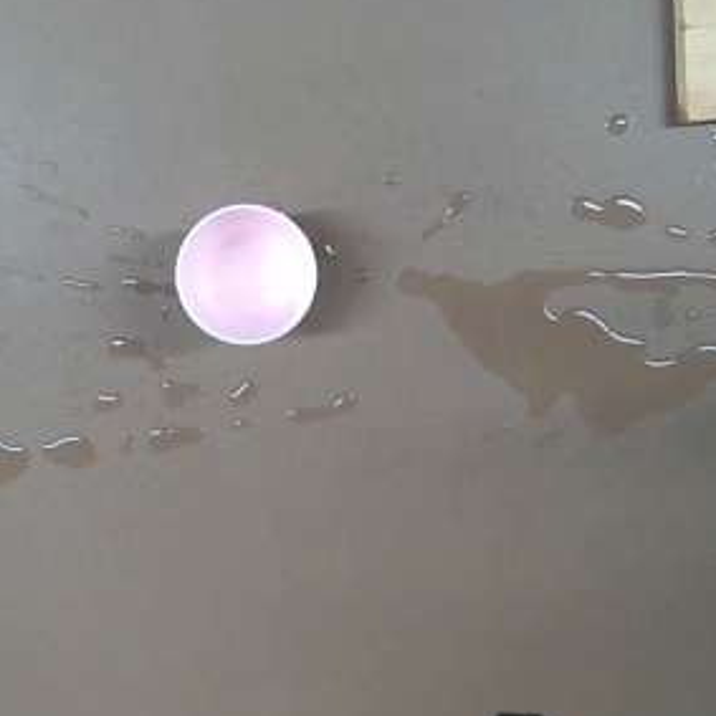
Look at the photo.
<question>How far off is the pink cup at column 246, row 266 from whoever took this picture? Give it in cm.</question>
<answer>Approx. 59.7cm.</answer>
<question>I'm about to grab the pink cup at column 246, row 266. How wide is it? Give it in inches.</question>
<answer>Approx. 3.1in.</answer>
